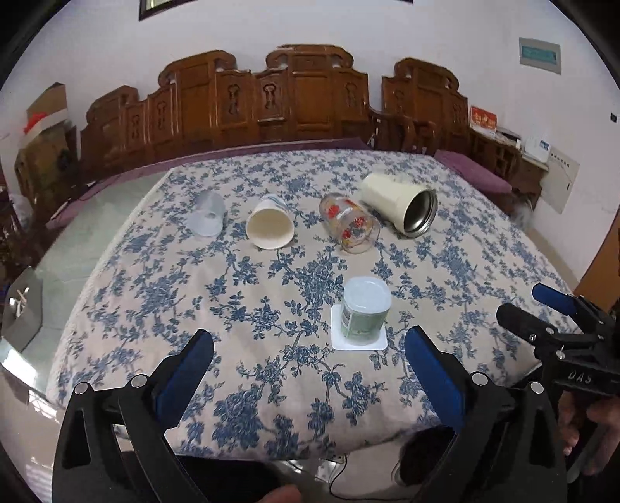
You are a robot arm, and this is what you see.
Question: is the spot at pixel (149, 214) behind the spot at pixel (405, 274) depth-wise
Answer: yes

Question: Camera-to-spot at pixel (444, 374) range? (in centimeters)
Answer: 7.3 cm

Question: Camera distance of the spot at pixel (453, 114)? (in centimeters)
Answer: 121.9 cm

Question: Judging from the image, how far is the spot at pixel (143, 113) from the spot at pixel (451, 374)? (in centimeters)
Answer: 183.3 cm

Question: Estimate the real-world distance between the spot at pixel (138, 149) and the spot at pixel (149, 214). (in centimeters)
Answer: 122.8 cm

